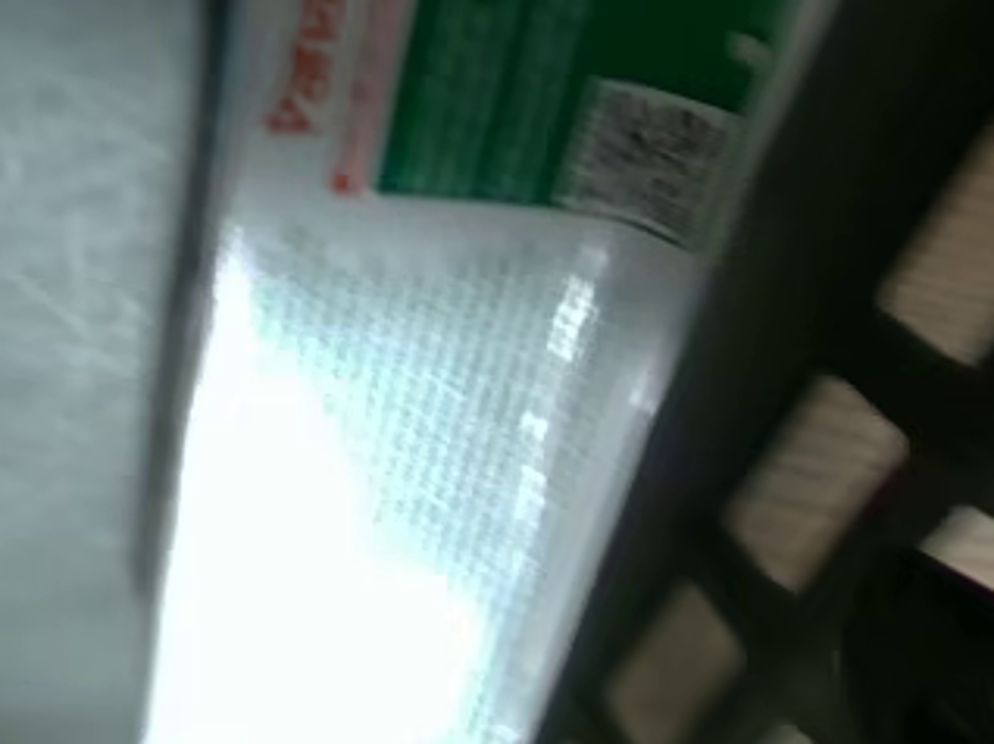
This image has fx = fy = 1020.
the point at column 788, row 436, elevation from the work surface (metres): 0.017
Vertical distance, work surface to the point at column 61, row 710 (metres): 0.000
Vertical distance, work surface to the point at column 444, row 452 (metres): 0.021
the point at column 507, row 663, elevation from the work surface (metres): 0.023
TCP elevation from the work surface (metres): 0.038
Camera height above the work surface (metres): 0.102
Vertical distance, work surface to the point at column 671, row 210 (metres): 0.021
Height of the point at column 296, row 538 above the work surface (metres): 0.021
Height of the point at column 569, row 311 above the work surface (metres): 0.021
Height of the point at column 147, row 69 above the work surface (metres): 0.000
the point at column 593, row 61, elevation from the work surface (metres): 0.021
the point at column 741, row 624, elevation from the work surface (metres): 0.027
